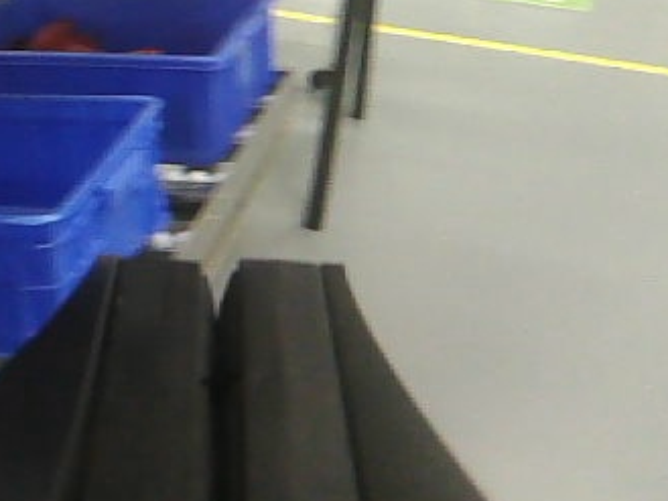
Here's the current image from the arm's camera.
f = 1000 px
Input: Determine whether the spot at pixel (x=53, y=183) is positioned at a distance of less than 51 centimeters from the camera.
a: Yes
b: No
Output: b
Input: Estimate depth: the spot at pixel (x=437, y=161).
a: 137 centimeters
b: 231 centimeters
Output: b
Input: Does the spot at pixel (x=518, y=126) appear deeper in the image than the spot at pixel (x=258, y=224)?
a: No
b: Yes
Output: b
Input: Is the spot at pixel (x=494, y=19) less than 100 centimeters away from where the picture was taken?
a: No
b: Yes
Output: a
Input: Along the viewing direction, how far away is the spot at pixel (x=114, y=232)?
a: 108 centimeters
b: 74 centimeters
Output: a
